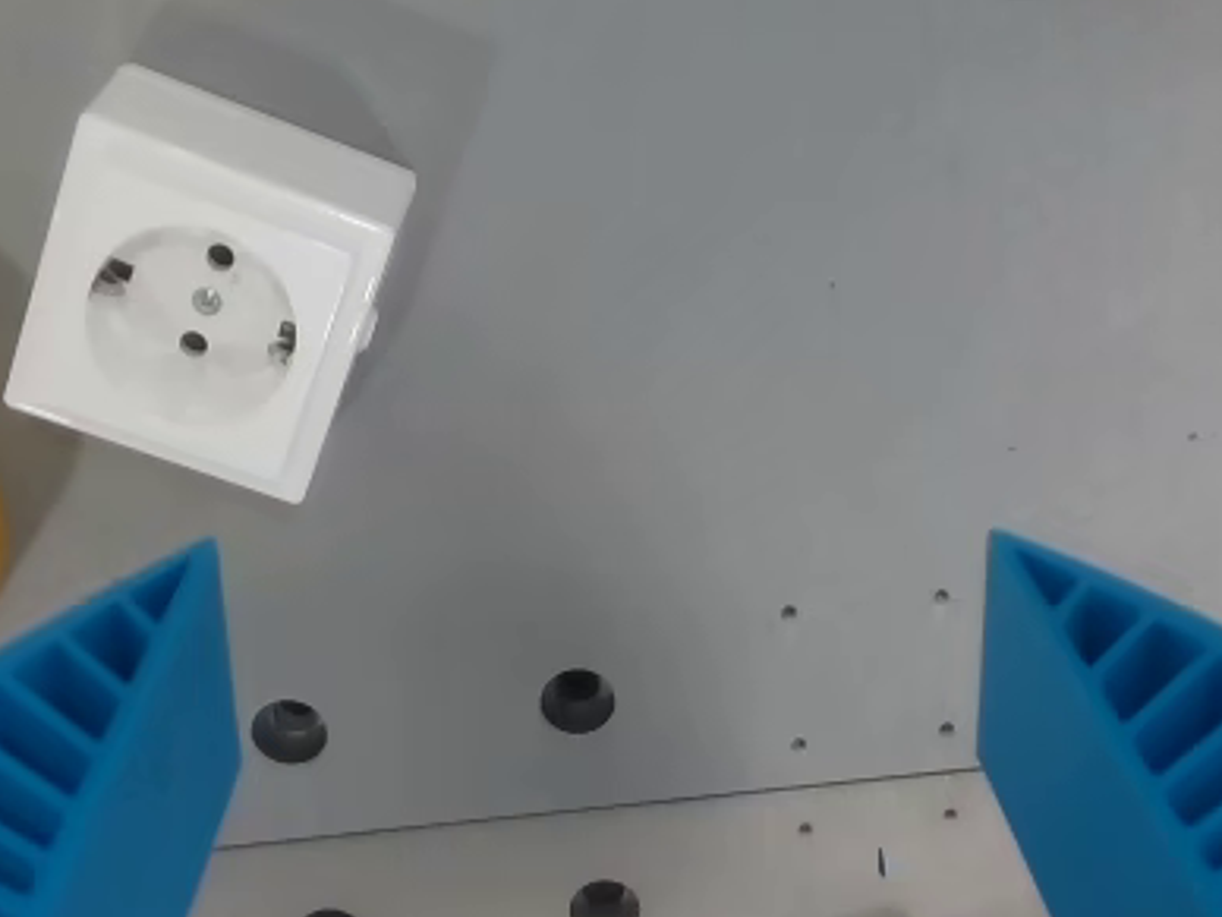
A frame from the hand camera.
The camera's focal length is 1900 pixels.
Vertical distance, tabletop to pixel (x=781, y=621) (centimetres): 0.0
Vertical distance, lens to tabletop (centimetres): 40.3
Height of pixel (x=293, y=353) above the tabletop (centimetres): 4.5
